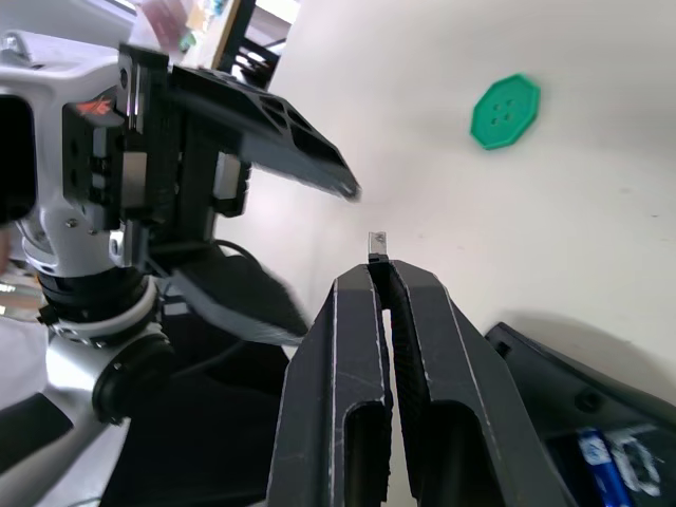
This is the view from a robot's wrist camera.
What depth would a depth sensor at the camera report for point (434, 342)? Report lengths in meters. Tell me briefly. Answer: Roughly 0.066 meters.
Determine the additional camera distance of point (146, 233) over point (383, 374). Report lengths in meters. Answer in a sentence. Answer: That's about 0.088 meters.
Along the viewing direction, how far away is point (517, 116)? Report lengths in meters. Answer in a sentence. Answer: Point (517, 116) sits about 0.230 meters away.
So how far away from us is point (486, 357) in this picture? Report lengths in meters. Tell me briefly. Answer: Approximately 0.065 meters.
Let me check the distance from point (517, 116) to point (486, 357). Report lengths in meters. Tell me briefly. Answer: About 0.205 meters.
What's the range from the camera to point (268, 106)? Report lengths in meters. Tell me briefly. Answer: About 0.126 meters from the camera.
